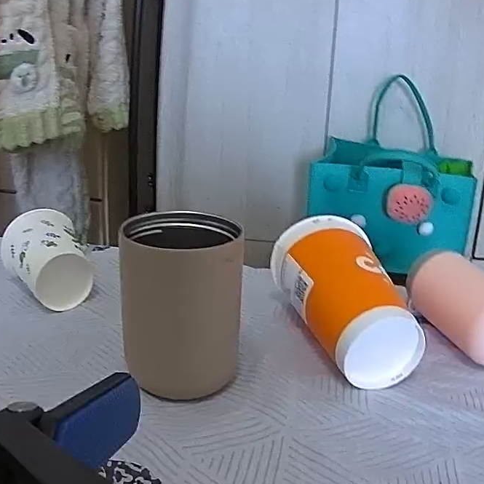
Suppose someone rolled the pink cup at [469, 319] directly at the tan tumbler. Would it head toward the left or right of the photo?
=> Left
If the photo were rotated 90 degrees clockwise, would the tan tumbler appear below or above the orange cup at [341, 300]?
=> Above
